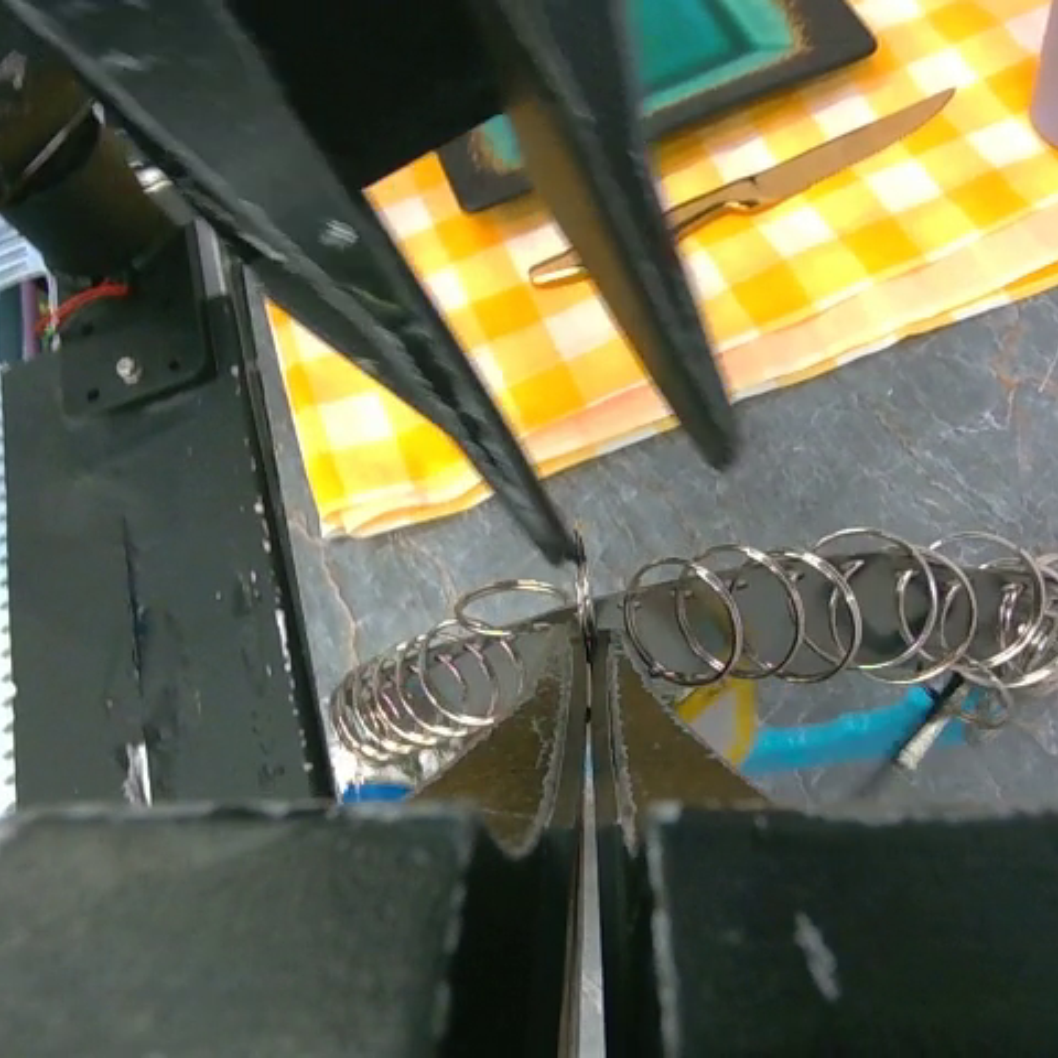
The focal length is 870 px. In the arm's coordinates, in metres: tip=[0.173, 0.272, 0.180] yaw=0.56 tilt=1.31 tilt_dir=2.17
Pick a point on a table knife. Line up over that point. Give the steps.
Table knife: at (768, 188)
Spot straight below the gripper: (658, 795)
Error right in the image ≈ 0.059 m
Error up in the image ≈ 0.262 m
Image right, in the arm's axes = (cos(yaw), sin(yaw)) = (cos(0.56), sin(0.56)) = (0.847, 0.531)
Image up, in the arm's axes = (-sin(yaw), cos(yaw)) = (-0.531, 0.847)
Move = error right × image right + error up × image up = 0.059 × (0.847, 0.531) + 0.262 × (-0.531, 0.847) = (-0.089, 0.253) m
New position = tip + move = (0.173, 0.272) + (-0.089, 0.253) = (0.084, 0.525) m
Distance to move = √((-0.089)² + 0.253²) = 0.268 m
Already lined up (within 0.02 m)? 0.268 ≥ 0.02, so no
